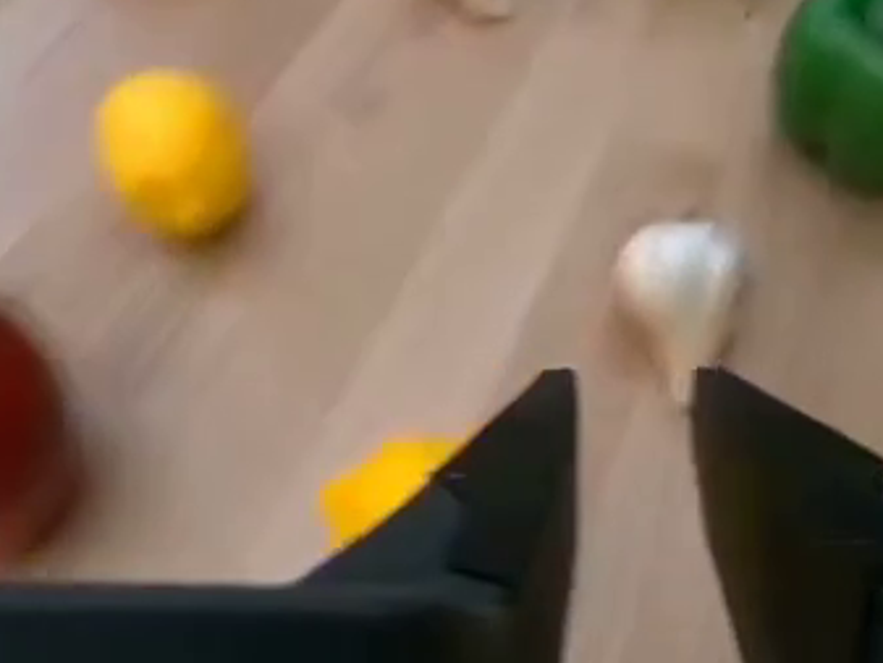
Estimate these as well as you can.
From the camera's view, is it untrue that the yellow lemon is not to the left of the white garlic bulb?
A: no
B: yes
B
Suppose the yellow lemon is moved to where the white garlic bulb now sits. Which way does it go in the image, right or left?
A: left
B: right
B
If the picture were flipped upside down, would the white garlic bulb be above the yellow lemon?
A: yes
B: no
B
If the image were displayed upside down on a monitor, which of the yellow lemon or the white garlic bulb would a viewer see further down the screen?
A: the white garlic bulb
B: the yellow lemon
A
